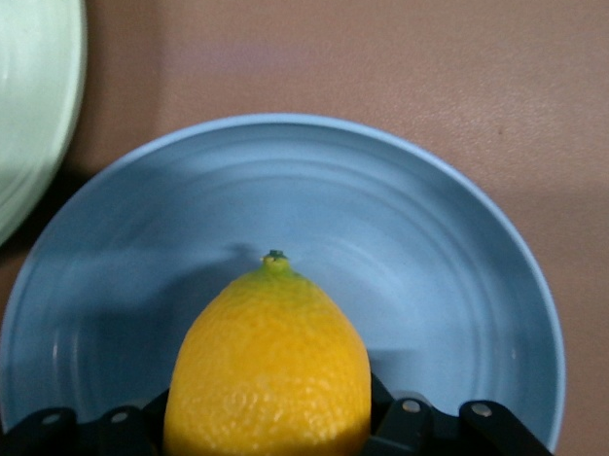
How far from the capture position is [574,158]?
0.474 ft

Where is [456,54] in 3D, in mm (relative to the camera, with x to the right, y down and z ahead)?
(57, -64, 139)

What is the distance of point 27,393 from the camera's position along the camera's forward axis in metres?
0.136

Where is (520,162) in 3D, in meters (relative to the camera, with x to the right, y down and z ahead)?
(0.084, -0.025, 0.145)

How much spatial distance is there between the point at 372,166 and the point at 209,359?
0.078 m

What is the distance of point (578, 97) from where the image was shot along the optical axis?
0.462 feet

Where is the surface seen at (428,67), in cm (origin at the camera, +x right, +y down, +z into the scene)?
(4.6, -6.0, 13.9)

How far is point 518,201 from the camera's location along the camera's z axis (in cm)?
14.7

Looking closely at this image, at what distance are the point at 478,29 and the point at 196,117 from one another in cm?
11.0

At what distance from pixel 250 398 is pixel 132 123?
0.110 metres

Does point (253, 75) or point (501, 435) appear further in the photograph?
point (253, 75)

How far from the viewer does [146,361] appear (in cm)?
15.0

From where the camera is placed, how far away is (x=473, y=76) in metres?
0.140

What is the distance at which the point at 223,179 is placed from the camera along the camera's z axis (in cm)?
13.3

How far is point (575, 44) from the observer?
0.138 metres

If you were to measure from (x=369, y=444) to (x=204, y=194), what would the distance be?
93mm

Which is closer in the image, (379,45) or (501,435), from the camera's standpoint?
(501,435)

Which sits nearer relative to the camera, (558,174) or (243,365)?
(243,365)

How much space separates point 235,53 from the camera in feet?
0.455

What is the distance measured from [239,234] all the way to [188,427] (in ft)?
0.224

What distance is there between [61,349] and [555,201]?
0.198m
